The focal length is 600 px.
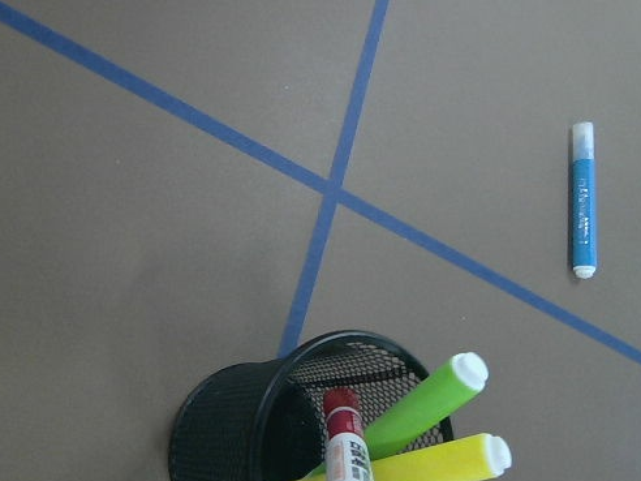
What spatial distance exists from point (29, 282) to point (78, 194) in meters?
0.05

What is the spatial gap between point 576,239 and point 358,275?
0.661 feet

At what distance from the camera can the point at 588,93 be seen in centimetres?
53.4

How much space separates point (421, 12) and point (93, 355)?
33.4 centimetres

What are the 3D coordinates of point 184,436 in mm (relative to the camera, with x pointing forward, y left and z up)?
(268, 60, -86)

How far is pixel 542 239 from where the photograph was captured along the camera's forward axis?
0.45 metres

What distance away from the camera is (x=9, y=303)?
26.0cm

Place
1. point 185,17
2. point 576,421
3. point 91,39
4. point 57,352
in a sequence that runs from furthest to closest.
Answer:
point 576,421, point 185,17, point 91,39, point 57,352

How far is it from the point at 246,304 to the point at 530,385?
209 mm

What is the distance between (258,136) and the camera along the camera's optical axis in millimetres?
347

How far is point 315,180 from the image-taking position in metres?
0.36

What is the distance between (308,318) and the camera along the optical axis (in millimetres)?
333

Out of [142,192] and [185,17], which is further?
[185,17]

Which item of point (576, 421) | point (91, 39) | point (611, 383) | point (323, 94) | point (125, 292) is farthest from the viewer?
point (611, 383)

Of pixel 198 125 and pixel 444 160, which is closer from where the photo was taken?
pixel 198 125

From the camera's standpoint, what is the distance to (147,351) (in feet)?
0.93

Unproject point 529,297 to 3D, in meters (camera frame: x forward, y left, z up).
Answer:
(0.427, -0.147, -0.040)

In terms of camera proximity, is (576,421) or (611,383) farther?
(611,383)

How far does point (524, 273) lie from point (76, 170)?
0.995 ft

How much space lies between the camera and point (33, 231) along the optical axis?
0.27m

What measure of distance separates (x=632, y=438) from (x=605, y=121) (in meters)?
0.27

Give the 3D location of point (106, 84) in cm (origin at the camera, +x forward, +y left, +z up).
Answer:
(30.8, 11.0, 8.0)

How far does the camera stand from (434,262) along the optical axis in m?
0.39
